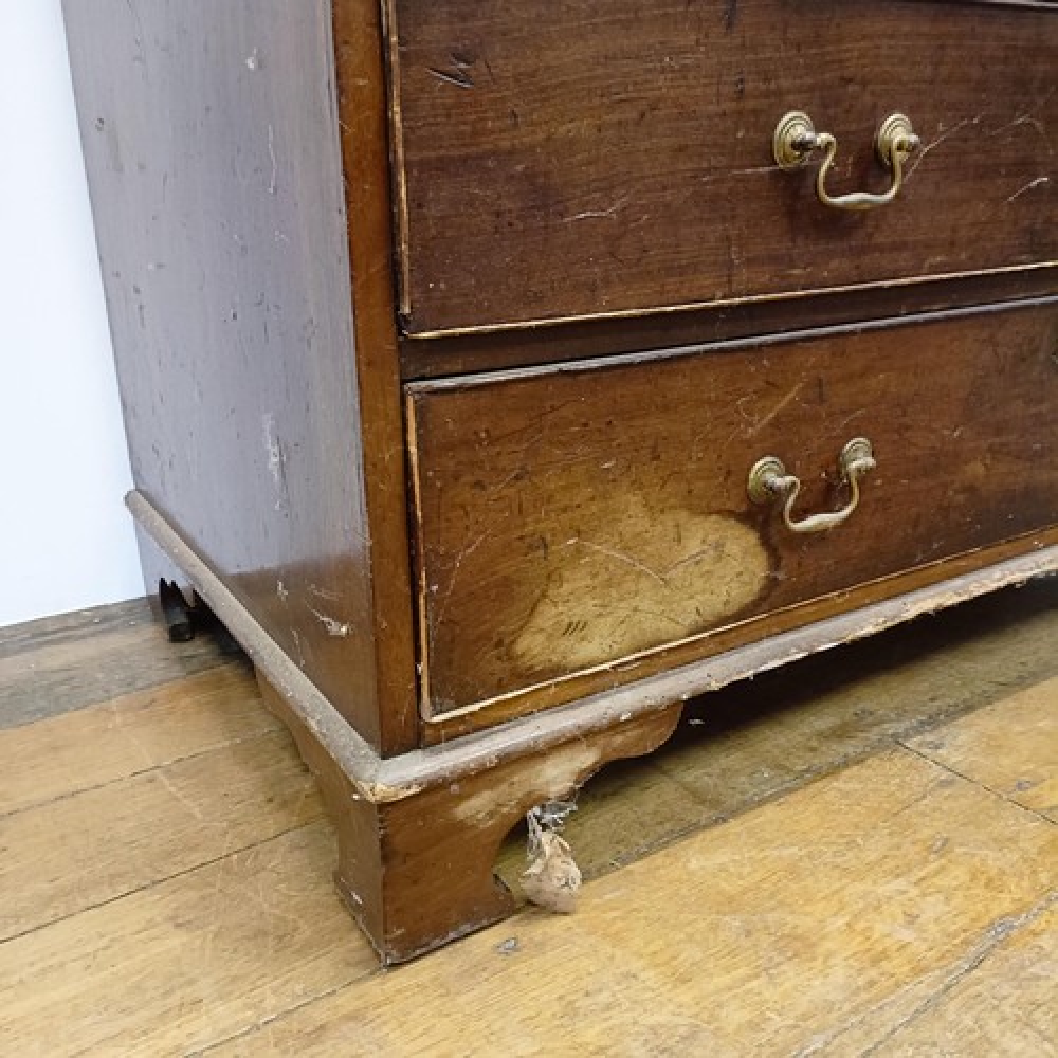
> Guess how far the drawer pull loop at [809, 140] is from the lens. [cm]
The range from the camera to the drawer pull loop at [809, 140] is 111.5 cm.
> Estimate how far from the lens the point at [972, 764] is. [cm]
Looking through the camera, the point at [972, 764] is about 135.7 cm away.
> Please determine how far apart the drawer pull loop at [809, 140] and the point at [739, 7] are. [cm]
distance from the drawer pull loop at [809, 140] to the point at [739, 7] is roughly 10.1 cm
